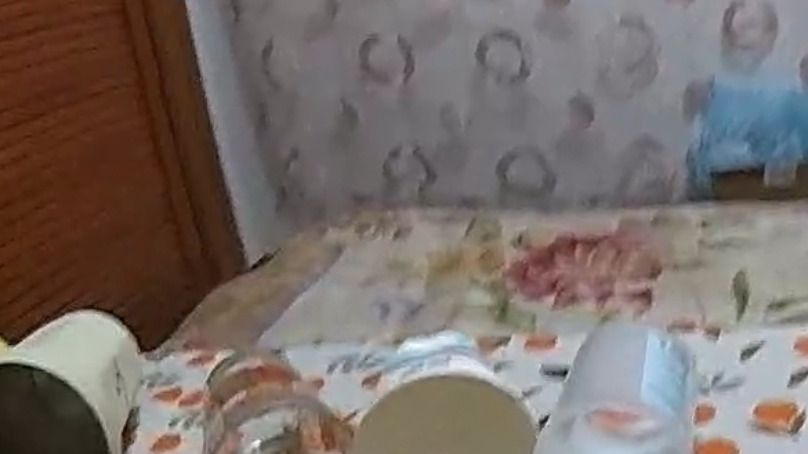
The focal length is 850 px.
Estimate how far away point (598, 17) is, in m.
2.060
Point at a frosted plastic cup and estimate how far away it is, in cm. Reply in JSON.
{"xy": [619, 433], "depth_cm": 30.2}
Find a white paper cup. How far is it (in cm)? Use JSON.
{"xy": [35, 421], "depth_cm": 41.3}
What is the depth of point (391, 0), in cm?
215.6
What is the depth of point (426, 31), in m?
2.172
